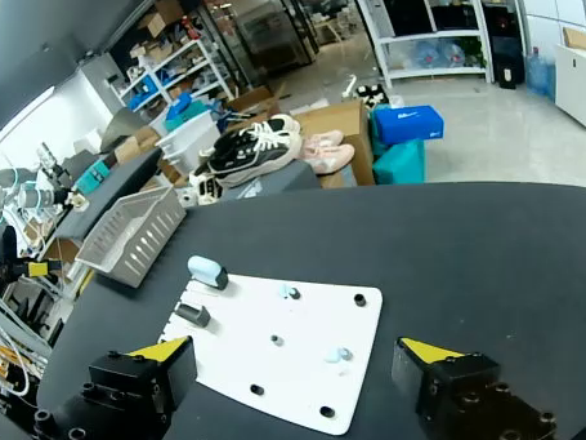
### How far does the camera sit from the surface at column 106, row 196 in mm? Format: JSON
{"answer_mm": 1276}

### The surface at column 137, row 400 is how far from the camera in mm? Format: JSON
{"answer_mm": 52}

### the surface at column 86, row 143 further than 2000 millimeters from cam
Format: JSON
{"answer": true}

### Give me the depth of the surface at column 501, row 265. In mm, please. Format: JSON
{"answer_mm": 235}

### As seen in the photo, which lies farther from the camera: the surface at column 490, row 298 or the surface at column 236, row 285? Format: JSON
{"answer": "surface at column 236, row 285"}

